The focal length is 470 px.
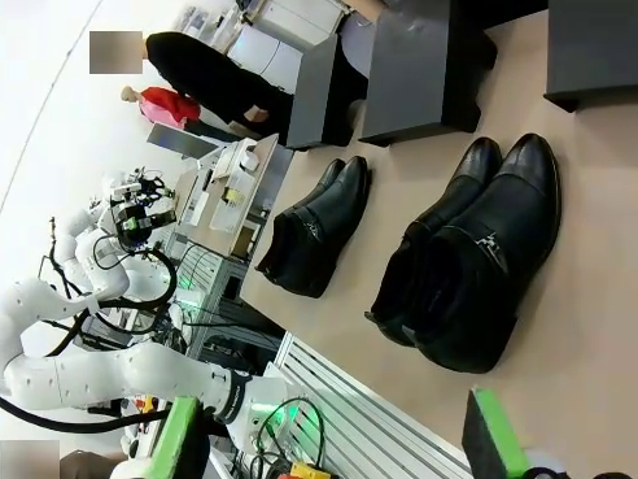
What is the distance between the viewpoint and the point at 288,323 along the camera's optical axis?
90.9cm

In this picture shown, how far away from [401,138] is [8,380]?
891mm

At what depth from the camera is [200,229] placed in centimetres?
265.4

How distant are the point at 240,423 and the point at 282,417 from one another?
0.097 metres

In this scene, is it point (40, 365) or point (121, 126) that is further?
point (121, 126)

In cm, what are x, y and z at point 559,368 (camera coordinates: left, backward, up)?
(-22.4, -38.4, -11.5)

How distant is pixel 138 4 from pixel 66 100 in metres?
1.388

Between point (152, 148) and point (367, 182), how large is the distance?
460.5 cm

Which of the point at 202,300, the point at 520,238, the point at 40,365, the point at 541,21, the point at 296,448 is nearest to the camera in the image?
the point at 520,238

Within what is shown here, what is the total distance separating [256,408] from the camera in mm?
1000

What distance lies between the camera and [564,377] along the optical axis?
1.231 feet

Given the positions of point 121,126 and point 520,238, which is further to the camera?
point 121,126

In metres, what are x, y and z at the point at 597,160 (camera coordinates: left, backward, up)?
(-0.290, -0.429, 0.088)

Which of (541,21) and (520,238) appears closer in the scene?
(520,238)

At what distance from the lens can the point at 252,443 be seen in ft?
3.258

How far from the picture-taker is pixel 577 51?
40.7cm

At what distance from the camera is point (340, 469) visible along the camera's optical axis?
2.631 feet

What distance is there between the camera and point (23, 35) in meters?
4.211

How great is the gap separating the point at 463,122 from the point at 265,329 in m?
1.778

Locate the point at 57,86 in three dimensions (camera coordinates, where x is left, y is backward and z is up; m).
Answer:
(2.864, -4.455, 1.740)

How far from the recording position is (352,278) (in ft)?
2.526

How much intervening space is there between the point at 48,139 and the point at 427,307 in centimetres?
518.6

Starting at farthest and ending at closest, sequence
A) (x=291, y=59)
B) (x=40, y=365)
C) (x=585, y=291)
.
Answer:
(x=291, y=59) > (x=40, y=365) > (x=585, y=291)
